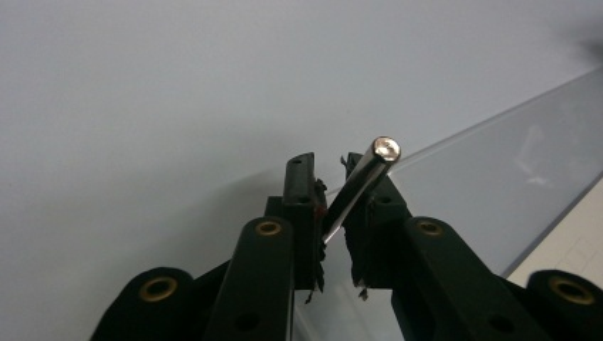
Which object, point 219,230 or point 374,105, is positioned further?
point 374,105

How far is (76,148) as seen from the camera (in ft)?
0.385

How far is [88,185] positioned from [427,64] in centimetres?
18.8

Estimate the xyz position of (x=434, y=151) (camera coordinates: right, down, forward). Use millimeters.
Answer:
(67, -10, 157)

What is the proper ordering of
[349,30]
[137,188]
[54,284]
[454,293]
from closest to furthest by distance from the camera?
[454,293]
[54,284]
[137,188]
[349,30]

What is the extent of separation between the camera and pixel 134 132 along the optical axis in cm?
12.6

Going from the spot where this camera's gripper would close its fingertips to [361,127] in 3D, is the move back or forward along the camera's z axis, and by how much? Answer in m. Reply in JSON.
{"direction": "forward", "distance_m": 0.040}

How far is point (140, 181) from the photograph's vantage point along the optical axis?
0.383ft

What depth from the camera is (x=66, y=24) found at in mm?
145

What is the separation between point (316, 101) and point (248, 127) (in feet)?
0.127

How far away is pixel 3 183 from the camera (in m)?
0.106

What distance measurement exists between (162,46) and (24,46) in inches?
2.20

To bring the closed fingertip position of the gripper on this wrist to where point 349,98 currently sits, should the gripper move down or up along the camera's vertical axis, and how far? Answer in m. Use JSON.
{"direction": "up", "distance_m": 0.045}

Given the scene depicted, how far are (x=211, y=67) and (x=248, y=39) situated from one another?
30 mm

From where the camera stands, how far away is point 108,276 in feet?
0.326

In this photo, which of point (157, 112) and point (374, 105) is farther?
point (374, 105)

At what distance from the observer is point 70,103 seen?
126 millimetres

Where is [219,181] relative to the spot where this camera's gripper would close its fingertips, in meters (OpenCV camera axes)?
(-0.042, -0.003, 0.010)

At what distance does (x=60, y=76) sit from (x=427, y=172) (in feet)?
0.559

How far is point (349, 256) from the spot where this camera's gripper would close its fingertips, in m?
0.024

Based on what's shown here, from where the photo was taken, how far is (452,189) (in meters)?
0.147

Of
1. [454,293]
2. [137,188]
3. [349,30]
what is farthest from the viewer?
[349,30]

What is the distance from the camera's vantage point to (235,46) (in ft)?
0.533

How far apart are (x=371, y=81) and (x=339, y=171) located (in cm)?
6.6

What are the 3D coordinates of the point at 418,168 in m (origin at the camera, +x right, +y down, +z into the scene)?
(0.057, -0.001, 0.149)

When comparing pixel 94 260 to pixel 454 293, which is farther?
pixel 94 260

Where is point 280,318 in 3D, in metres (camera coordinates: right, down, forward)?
(-0.003, 0.023, 0.047)
